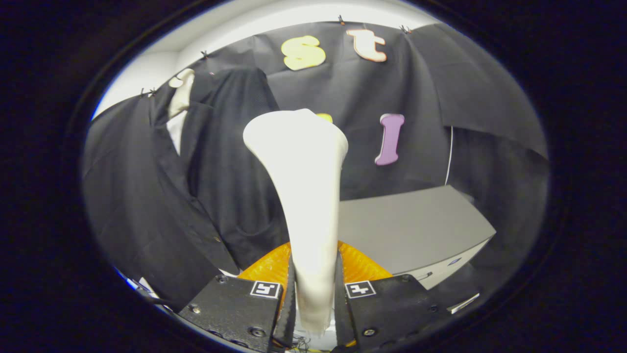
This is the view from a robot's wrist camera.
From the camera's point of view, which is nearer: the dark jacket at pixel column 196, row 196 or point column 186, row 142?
point column 186, row 142
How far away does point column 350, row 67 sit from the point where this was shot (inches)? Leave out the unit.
20.3
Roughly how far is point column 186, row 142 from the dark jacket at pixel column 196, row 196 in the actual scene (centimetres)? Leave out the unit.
14.2
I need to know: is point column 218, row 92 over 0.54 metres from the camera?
No
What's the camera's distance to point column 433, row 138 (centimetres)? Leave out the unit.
64.5
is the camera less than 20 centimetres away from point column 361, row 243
No
